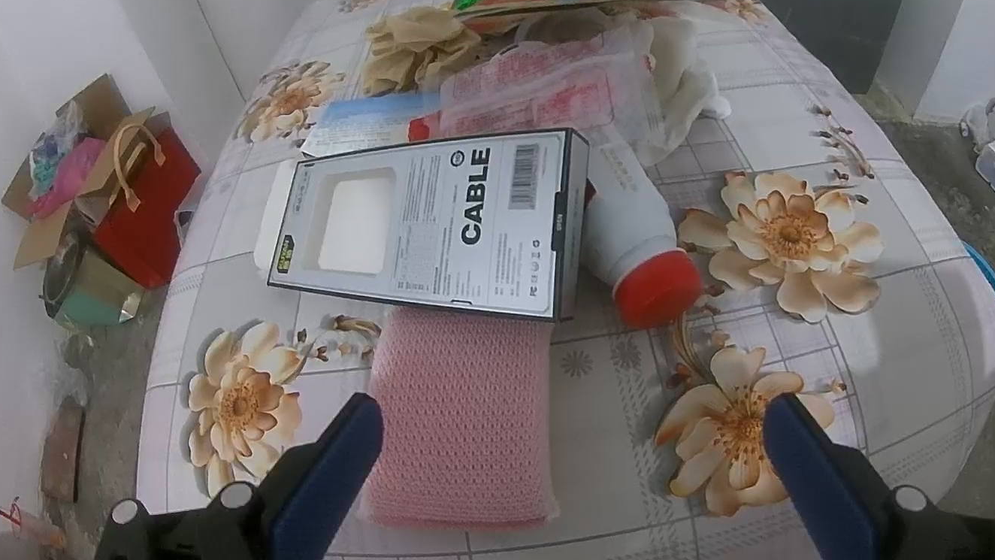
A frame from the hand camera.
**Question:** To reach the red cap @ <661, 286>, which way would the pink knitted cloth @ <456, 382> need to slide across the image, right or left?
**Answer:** right

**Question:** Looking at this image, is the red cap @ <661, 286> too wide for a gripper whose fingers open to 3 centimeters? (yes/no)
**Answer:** yes

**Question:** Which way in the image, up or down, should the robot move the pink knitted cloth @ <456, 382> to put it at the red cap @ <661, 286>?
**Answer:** up

